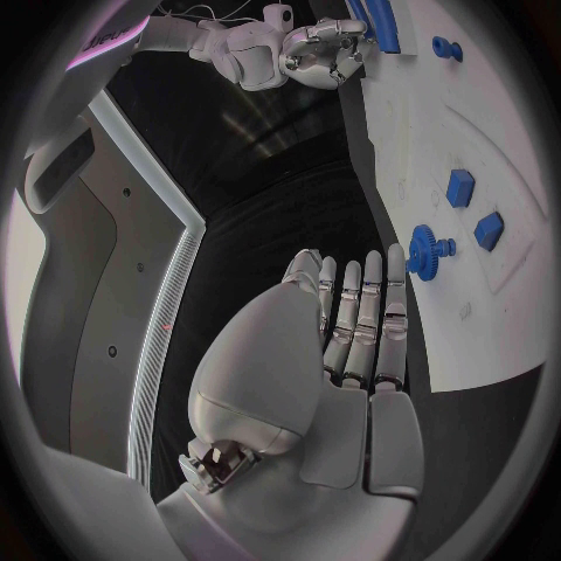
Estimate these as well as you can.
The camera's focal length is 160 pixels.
Query: Could you estimate how much farther the point at 164,383 is from the camera than the point at 375,143?
Result: 81.4 cm
Query: Estimate the camera's range to the point at 247,205.
Result: 124.3 cm
Query: For this image, is the point at 272,184 less than 300 cm away from the camera?
Result: yes
Query: What's the z-distance of the point at 208,145 from the camera?
Result: 95.5 cm
Query: How far into the scene is the point at 147,214, counting from the camera?
Result: 99.4 cm
Query: how far between the point at 208,145 and the point at 247,205
Result: 50.6 cm
Query: If I'm looking through this camera, how far away is the point at 178,399?
Result: 91.8 cm
